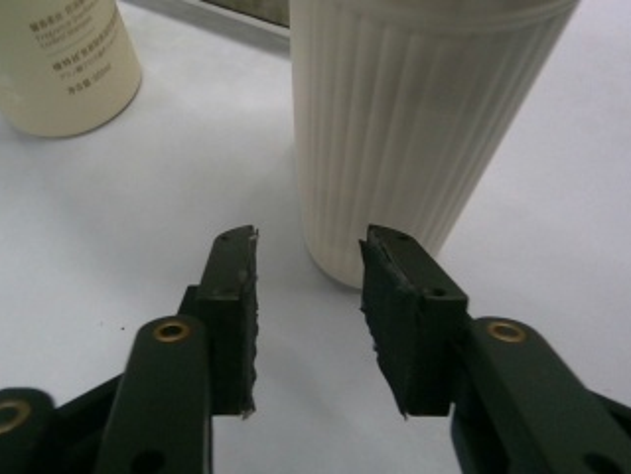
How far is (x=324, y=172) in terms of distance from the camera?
12.3 cm

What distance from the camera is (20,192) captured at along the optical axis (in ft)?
0.634

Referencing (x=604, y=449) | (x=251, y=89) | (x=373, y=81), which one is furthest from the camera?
(x=251, y=89)

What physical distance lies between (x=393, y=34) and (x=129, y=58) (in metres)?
0.182

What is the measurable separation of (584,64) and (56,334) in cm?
28.6

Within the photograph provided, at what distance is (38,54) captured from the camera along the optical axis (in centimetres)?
17.0

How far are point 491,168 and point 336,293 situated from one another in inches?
3.74

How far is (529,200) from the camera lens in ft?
0.638

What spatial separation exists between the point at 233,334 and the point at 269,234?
0.367 feet

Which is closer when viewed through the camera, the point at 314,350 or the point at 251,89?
the point at 314,350

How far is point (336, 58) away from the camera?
0.091 metres

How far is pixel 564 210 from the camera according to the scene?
0.192 metres

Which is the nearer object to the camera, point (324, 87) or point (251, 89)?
point (324, 87)

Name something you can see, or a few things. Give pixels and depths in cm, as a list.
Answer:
- ribbed bottle (409, 119): 9.5 cm

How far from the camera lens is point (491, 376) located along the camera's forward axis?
64 mm

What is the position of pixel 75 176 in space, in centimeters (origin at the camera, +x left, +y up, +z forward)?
(11.7, 2.9, 19.8)

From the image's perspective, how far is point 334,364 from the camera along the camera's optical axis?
0.157 metres

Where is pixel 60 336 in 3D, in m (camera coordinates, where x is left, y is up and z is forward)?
(0.100, -0.039, 0.159)
